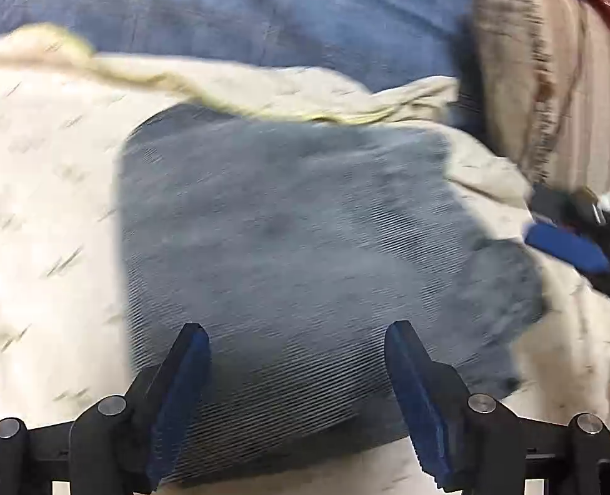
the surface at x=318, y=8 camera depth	0.40 m
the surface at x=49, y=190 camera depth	0.20 m
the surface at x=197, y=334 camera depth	0.11 m
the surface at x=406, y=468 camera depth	0.17 m
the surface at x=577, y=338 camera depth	0.30 m
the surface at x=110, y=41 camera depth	0.33 m
